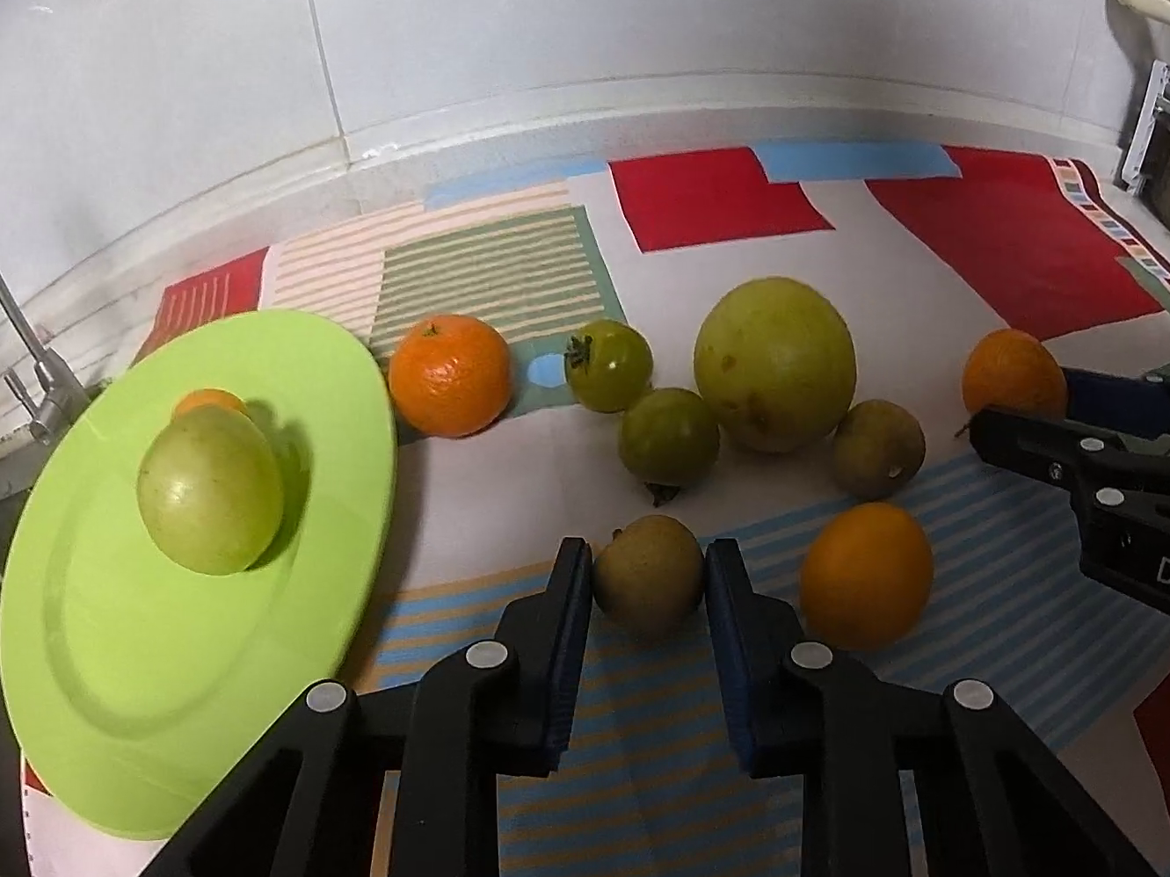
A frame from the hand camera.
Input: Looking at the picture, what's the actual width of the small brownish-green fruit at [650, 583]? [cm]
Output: 2.6 centimeters
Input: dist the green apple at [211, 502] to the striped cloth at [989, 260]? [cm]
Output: 35.0 centimeters
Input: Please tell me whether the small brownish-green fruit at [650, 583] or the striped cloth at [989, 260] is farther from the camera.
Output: It would be the striped cloth.
